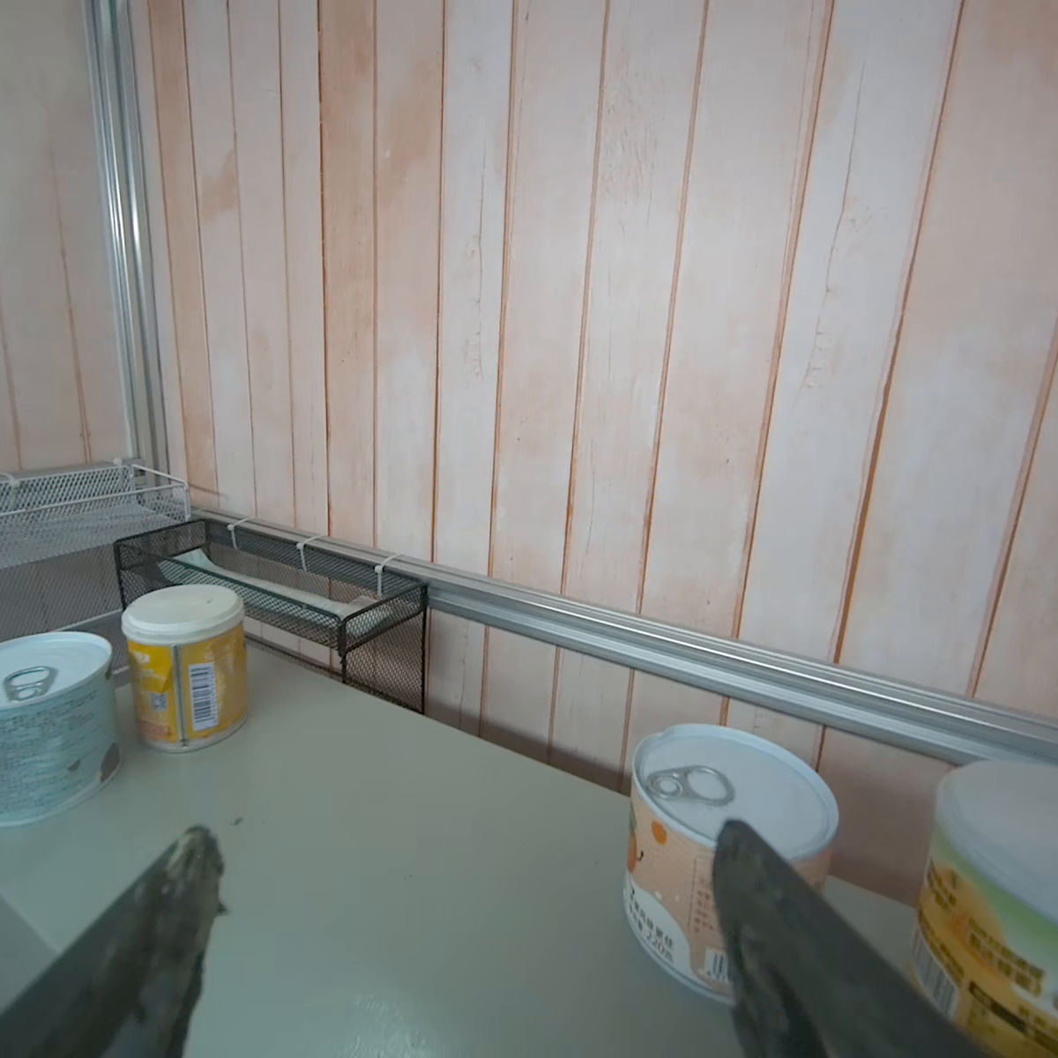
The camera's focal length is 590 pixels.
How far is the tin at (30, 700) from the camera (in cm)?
30.7
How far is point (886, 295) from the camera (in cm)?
37.1
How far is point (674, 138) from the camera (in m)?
0.423
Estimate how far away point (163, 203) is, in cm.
70.9
